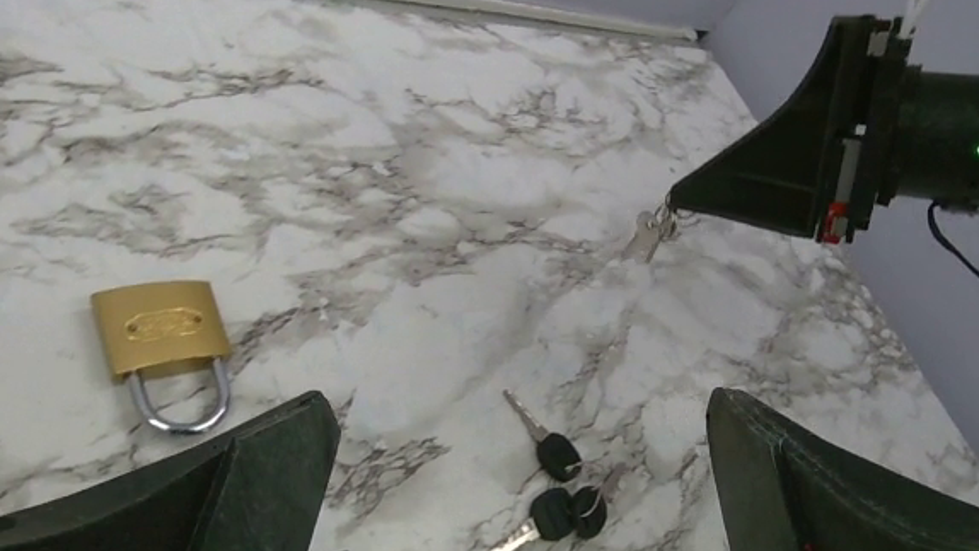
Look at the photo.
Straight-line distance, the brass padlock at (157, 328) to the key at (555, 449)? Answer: About 209 mm
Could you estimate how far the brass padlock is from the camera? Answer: About 288 mm
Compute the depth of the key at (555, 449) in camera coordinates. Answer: About 383 mm
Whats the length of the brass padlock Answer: About 69 mm
